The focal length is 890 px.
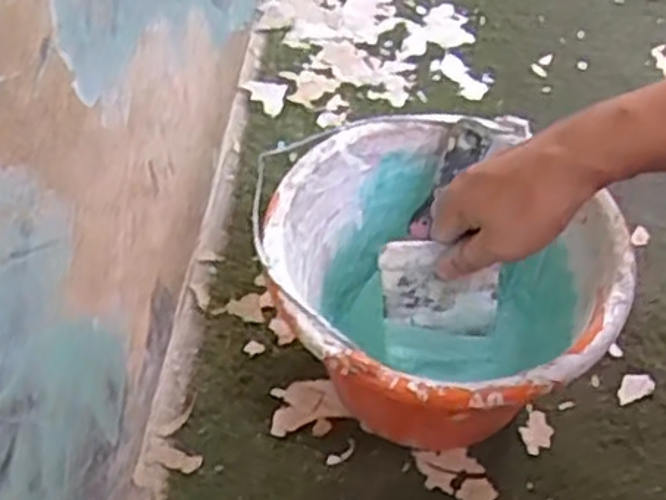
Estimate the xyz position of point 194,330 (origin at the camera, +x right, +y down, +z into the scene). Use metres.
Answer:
(-0.113, 0.066, 0.733)

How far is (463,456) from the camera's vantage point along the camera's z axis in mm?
658

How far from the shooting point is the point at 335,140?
0.65 metres

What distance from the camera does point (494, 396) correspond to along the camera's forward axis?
520 mm

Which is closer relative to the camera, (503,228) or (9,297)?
(9,297)

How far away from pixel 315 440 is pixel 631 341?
277 millimetres

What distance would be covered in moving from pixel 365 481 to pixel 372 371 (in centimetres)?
15.5

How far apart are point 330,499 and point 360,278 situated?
178mm

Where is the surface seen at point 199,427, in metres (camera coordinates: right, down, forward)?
(-0.100, 0.132, 0.666)

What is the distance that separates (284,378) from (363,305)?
8.7 cm

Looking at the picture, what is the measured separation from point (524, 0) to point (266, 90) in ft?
1.10

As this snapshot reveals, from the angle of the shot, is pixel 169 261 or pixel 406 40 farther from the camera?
pixel 406 40

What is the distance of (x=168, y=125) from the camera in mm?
674

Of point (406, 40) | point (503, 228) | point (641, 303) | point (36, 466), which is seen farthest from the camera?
point (406, 40)

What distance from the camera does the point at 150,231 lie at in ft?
2.10

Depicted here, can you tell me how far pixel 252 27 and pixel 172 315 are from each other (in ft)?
1.37

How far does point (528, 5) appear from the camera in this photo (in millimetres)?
1014

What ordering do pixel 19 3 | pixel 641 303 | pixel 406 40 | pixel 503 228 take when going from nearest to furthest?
pixel 19 3 < pixel 503 228 < pixel 641 303 < pixel 406 40

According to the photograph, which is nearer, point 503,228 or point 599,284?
point 503,228

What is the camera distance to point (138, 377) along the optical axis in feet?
2.10

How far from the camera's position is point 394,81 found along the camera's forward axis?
943 millimetres

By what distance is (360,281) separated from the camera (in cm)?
71.6

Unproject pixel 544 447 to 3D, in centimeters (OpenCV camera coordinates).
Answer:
(16.0, 15.0, 66.5)
